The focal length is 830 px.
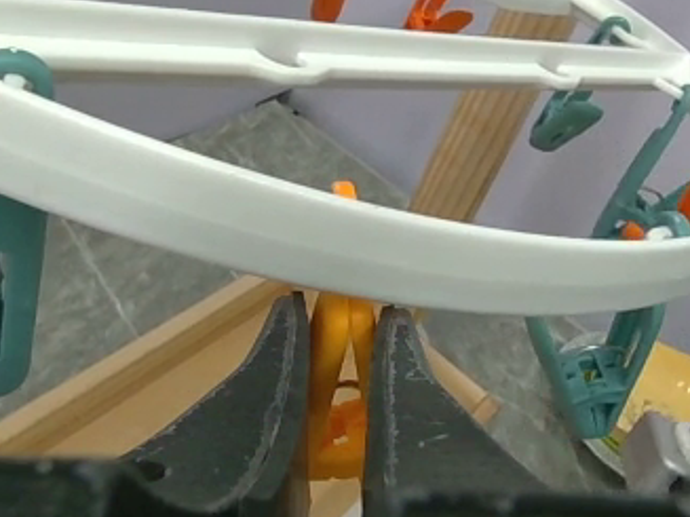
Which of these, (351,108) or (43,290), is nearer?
(43,290)

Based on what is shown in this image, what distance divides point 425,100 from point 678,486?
0.66 meters

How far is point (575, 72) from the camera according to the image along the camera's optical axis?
257mm

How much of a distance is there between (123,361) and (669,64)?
18.35 inches

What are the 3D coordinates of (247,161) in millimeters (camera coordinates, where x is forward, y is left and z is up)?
(915, 106, 108)

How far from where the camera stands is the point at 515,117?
552 mm

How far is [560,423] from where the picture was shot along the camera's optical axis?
0.78 metres

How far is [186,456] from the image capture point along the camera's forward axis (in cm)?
8.1

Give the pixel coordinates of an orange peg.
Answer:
[336,399]

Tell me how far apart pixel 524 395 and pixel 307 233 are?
70.4 centimetres

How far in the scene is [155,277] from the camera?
75.8cm

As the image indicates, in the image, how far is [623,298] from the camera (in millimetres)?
164

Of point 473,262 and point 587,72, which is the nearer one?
point 473,262

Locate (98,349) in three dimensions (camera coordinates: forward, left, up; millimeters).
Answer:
(687, 200, -73)

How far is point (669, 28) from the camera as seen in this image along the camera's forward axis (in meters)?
0.73

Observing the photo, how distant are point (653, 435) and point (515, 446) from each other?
0.41 metres

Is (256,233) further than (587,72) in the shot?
No

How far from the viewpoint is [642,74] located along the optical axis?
27.5 centimetres
